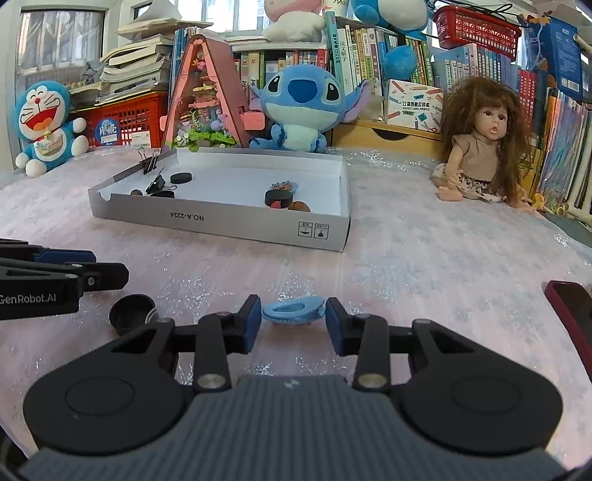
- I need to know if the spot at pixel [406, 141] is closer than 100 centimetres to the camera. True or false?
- True.
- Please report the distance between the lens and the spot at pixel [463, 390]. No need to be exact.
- 5 centimetres.
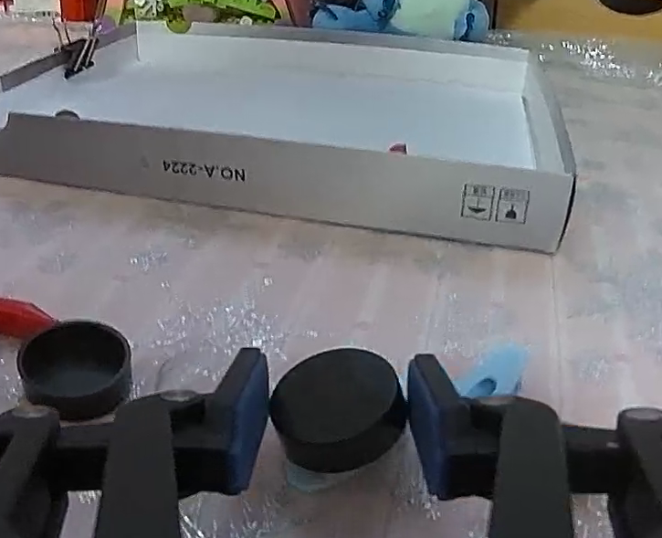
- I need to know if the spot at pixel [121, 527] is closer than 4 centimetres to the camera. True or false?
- False.
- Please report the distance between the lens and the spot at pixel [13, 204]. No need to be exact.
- 29 centimetres.
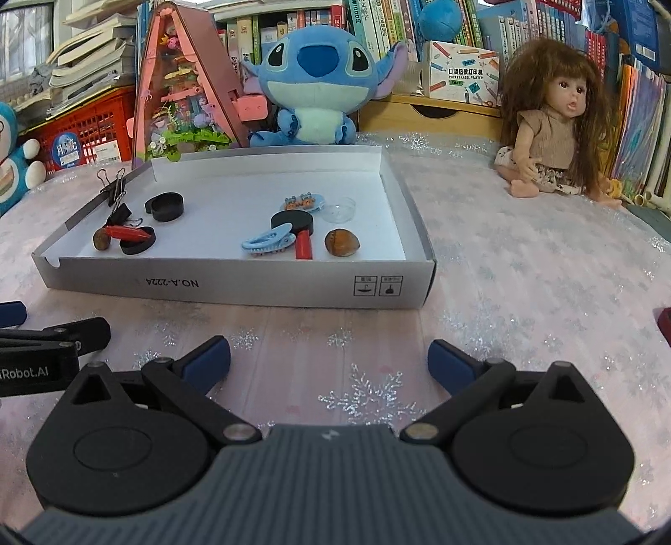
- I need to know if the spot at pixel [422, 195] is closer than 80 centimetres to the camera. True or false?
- True.
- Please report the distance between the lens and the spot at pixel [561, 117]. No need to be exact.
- 31 centimetres.
